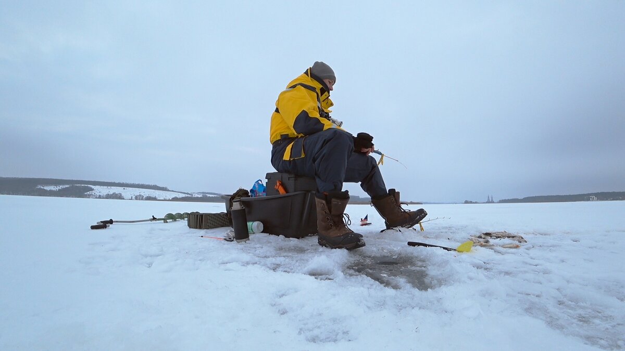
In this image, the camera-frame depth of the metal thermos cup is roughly 1.86m.
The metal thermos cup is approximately 0.09m in width.
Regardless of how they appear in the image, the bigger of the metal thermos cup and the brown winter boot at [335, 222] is the brown winter boot.
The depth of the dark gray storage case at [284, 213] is 2.08m.
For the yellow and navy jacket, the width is 0.57m.
